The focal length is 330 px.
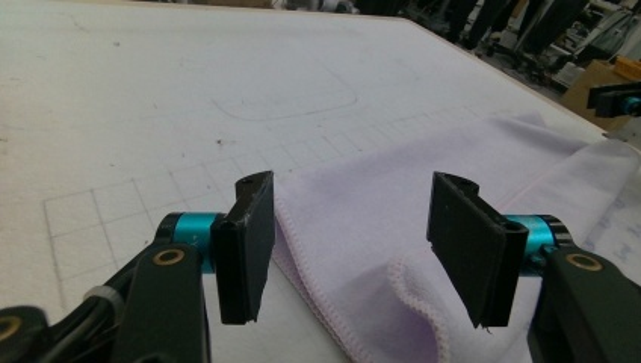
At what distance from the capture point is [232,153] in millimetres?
219

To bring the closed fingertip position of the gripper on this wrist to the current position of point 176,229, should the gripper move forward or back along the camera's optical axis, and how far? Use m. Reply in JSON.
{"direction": "back", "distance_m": 0.035}

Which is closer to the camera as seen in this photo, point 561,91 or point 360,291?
point 360,291

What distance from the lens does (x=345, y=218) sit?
198 mm

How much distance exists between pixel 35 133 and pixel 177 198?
9.3 cm

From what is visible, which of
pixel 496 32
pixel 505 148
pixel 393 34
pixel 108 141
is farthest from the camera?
pixel 496 32

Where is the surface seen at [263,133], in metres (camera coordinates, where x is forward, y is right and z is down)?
(0.244, -0.042, -0.035)

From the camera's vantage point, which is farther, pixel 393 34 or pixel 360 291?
pixel 393 34

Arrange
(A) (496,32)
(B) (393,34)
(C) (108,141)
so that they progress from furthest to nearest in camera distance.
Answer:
(A) (496,32) → (B) (393,34) → (C) (108,141)

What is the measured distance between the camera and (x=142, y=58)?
0.912 feet

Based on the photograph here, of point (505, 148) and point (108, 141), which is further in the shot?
point (505, 148)

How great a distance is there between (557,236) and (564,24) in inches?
166.26

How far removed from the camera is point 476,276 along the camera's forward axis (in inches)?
3.07

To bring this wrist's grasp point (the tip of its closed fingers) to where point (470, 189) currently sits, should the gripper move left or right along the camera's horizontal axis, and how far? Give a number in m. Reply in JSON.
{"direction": "right", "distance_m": 0.032}

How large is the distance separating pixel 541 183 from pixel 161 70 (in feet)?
1.094

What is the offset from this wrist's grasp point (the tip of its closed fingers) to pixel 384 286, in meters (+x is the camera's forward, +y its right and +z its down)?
(0.054, 0.023, 0.046)

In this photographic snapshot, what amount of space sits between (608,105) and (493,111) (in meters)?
0.111

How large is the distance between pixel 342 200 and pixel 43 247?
151 millimetres

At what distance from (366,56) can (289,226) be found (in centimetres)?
31.6

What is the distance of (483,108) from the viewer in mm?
401

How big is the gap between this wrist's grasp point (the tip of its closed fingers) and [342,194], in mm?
98

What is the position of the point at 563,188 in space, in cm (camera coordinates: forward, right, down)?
(27.7, 20.7, 0.6)

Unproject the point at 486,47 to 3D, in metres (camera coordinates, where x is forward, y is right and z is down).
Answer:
(3.312, 1.680, -1.361)

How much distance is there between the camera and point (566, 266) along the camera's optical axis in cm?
6.4

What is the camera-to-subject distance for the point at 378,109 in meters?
0.322

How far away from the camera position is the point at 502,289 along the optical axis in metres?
0.072

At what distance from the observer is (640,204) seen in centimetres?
31.9
